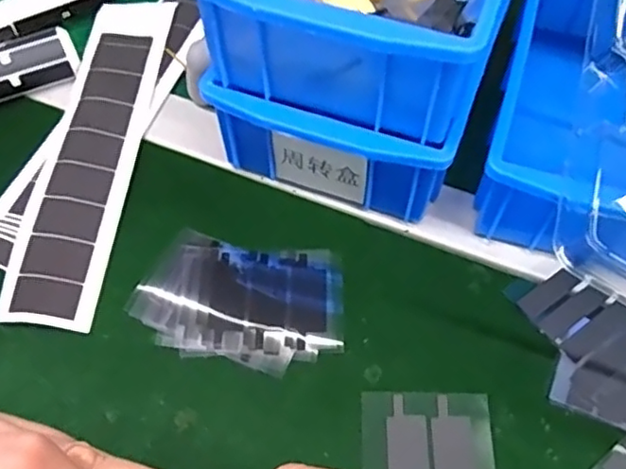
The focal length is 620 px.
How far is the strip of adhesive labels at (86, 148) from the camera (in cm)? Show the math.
Edge pixels: (130, 3), (41, 326)
Real span ≈ 20.2 cm
Apparent span = sqrt((130 - 41)^2 + (326 - 3)^2) = 335 px
Depth = focal length * real span / apparent span = 620 * 20.2 / 335 = 37.4 cm
